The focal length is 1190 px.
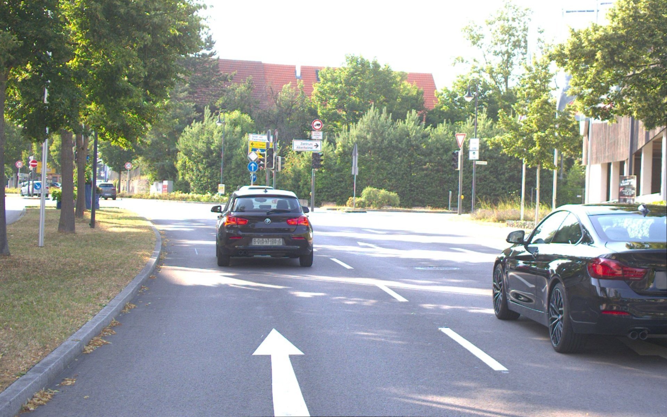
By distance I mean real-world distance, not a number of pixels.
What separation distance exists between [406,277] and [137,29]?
612 cm

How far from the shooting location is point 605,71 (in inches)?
998

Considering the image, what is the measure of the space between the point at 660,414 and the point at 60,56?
1468cm

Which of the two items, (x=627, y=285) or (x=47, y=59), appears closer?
(x=627, y=285)

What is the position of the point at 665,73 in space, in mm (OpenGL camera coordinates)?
(6537, 2544, -23294)

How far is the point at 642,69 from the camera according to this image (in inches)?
918

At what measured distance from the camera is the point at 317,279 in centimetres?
1940

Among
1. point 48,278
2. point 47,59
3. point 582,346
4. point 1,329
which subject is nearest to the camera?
point 582,346

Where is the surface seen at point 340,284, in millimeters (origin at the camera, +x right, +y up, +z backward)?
(145, -1246, -18730)

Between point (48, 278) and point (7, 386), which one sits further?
point (48, 278)

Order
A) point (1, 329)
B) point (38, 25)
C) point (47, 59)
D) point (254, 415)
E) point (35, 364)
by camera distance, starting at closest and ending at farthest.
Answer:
point (254, 415)
point (35, 364)
point (1, 329)
point (38, 25)
point (47, 59)

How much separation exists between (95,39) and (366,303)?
6225 mm

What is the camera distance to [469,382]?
9439 millimetres

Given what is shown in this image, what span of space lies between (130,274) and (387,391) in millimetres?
9511

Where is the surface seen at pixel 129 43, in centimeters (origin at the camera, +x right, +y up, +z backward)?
(-311, 247, -1835)

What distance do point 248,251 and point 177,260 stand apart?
285cm

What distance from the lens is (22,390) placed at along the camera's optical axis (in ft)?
26.5

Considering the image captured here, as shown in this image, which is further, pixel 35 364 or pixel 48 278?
pixel 48 278

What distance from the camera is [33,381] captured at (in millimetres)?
8617

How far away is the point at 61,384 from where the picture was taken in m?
9.09

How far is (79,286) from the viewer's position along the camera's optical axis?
15928mm

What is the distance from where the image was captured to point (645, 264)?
32.1 feet

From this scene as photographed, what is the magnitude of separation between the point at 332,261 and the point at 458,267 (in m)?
2.64
